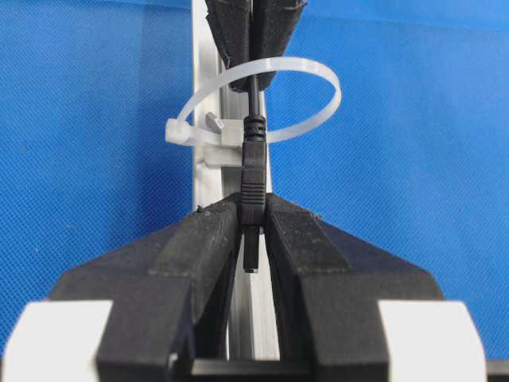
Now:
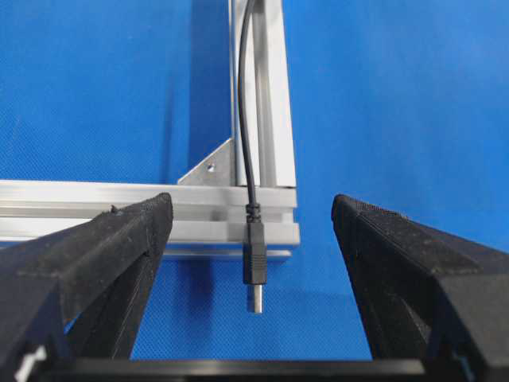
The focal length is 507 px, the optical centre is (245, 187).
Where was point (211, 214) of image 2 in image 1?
out of view
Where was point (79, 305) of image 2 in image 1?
on the gripper
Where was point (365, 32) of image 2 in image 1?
[414, 185]
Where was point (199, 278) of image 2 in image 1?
out of view
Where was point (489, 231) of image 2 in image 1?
out of view
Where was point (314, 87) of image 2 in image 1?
hidden
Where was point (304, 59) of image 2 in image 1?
hidden
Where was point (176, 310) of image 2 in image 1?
out of view
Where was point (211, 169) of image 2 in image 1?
out of view
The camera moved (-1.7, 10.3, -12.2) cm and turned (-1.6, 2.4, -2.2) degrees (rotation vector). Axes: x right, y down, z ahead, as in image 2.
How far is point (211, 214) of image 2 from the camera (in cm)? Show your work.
In image 1: out of view, so can't triangulate
Estimated depth ~ 24.3 cm
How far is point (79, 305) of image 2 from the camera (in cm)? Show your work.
In image 1: it moves with the camera, so can't triangulate
Estimated depth ~ 9.1 cm
